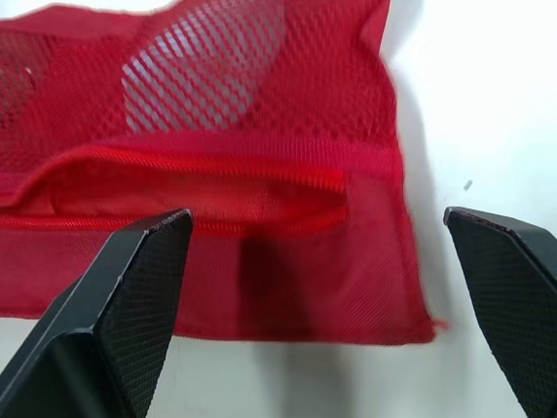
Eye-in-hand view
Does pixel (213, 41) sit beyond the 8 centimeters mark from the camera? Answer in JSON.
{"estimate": true}
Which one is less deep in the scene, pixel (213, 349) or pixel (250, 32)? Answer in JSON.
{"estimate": "pixel (213, 349)"}
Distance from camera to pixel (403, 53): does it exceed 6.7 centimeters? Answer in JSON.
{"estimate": true}
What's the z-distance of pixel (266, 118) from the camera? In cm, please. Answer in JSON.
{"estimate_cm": 11.9}
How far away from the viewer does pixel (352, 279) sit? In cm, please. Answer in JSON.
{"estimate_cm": 10.5}
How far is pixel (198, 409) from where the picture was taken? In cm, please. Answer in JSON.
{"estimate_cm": 10.7}
